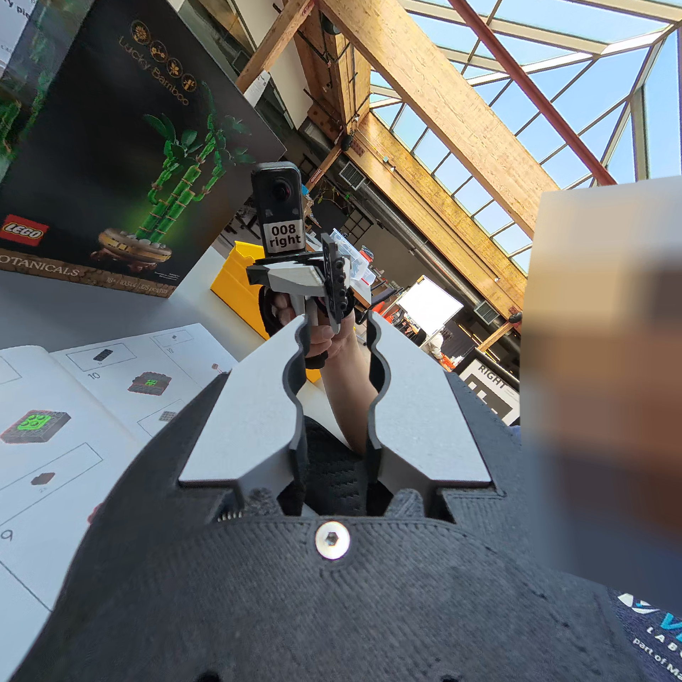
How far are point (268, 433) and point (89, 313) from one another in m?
0.329

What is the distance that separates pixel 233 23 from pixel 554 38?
204.87 inches

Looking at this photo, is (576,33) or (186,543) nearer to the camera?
(186,543)

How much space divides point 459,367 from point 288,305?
2.707 ft

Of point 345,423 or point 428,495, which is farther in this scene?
point 345,423

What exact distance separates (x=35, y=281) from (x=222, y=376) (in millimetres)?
321

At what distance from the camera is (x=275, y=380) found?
91 mm

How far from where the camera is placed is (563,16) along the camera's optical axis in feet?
14.284

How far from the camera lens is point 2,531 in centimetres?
14.9

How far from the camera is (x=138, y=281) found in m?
0.359

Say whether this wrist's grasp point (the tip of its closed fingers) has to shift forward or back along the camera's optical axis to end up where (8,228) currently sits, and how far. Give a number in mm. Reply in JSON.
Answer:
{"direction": "forward", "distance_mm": 86}

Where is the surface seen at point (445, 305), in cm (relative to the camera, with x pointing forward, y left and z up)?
(403.2, -147.4, 49.8)

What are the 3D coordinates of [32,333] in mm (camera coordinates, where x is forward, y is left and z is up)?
(237, 256, 6)

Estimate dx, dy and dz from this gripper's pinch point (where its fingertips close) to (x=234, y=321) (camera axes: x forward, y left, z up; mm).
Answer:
(355, 188, 19)

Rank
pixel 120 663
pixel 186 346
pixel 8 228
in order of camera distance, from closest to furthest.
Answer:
pixel 120 663
pixel 8 228
pixel 186 346

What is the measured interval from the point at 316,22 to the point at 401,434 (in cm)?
693.8

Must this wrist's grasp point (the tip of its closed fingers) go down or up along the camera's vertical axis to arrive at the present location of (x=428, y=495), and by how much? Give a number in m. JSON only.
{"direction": "down", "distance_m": 0.048}

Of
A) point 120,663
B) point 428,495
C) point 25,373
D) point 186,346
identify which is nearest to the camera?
point 120,663

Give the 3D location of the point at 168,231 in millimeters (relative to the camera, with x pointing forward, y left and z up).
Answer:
(332, 200, 127)

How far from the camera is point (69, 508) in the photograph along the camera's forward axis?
6.74 inches

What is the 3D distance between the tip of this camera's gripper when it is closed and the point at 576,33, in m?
7.580

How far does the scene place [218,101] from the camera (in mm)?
264

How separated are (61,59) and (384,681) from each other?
33.9 cm

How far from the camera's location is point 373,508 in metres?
0.364

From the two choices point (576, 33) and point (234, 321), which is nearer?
point (234, 321)

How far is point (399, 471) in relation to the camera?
68mm

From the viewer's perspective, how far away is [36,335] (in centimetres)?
23.9
